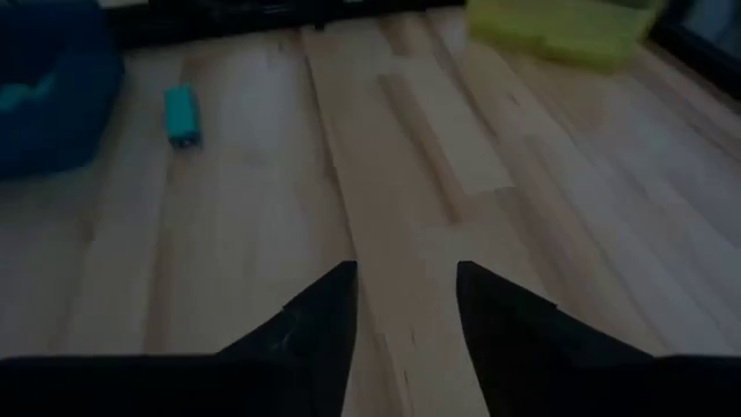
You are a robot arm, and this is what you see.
Q: Identify whether the yellow tray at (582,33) is left or right of the gripper in the image. Reply in plain English.
A: In the photo, the yellow tray is found to the right of the gripper.
Q: How far must you still advance to be level with the yellow tray? A rough figure will do. Reply in plain English.
A: The axial distance from the jaws to the yellow tray is 32 centimeters.
